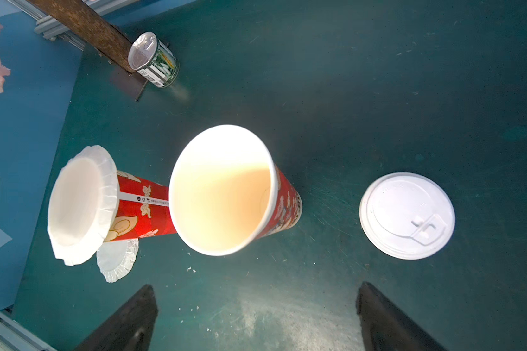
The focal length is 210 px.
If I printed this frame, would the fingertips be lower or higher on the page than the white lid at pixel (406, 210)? lower
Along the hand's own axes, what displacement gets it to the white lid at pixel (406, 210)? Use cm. 17.2 cm right; 4.7 cm down; 13.7 cm forward
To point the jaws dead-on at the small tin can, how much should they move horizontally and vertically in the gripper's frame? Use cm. 19.0 cm left; 9.4 cm up
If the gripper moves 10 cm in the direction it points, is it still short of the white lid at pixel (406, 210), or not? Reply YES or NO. YES
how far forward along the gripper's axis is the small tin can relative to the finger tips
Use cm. 38.9 cm
